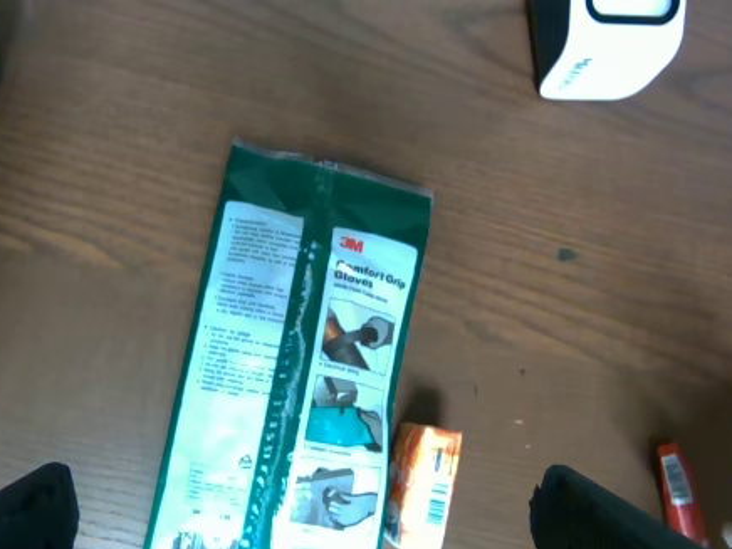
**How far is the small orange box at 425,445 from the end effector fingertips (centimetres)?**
24.4 cm

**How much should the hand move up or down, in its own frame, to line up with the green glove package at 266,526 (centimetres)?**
down: 17.9 cm

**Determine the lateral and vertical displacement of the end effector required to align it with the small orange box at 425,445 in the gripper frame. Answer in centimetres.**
right: 7.4 cm and down: 14.6 cm

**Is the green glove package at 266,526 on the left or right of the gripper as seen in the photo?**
left

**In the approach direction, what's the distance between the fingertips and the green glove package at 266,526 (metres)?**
0.152 m

